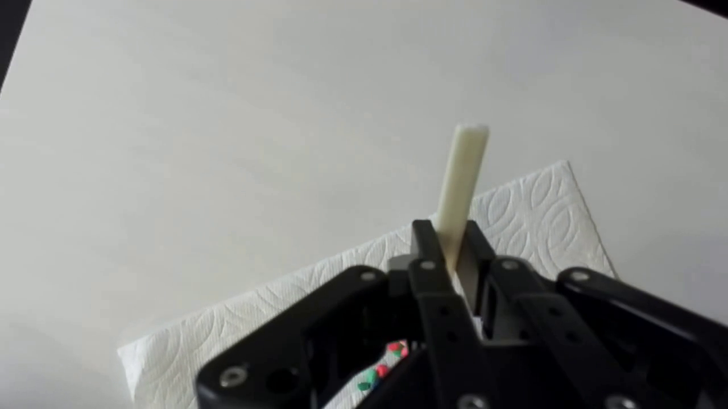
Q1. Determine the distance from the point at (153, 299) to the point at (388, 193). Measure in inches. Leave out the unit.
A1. 5.8

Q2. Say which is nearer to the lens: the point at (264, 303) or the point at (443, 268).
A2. point at (443, 268)

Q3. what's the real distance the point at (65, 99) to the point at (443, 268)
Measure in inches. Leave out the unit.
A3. 9.2

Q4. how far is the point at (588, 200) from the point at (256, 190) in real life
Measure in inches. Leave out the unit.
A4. 7.6

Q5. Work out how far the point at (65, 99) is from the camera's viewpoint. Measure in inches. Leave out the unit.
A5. 9.3

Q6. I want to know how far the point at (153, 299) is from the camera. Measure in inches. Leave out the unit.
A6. 9.4

